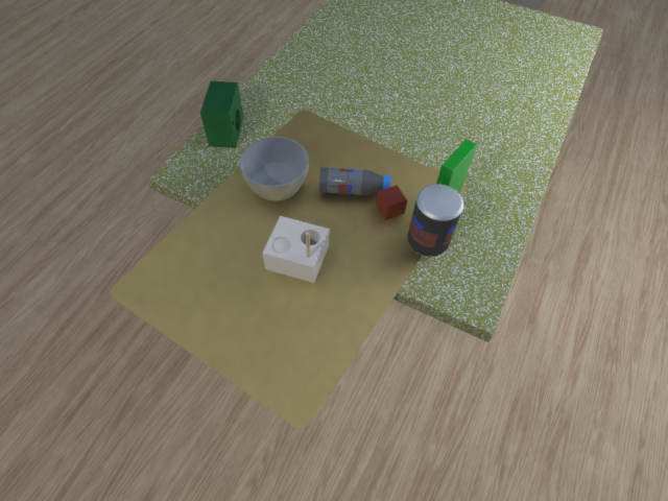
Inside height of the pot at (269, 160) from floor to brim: 51 millimeters
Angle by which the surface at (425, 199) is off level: 2 degrees
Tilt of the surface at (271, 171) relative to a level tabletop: 0 degrees
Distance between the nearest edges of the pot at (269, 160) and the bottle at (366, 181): 22 millimeters
